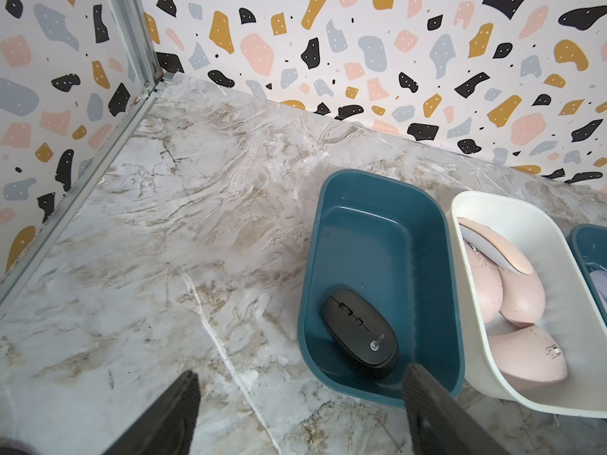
Image-space vertical direction needed to move the blue bin at [381, 240] onto the white bin at [593, 394]: up or down?
down
Quick check: is the black mouse left or right of the hand in the frame?
right
gripper stays still: does the white bin at [593, 394] need to go right to line up with it? Yes or no?
no
I'm trying to figure out the layout here. Is the white bin at [593, 394] on the left or the right of the blue bin at [381, 240] in the photo?
right
Does the gripper overshoot the blue bin at [381, 240] with its fingertips when it advances 50 cm in its pointing direction? Yes or no?
yes
Hey, in this wrist-cam shot, is the blue bin at [381, 240] down or up from the black mouse?
up
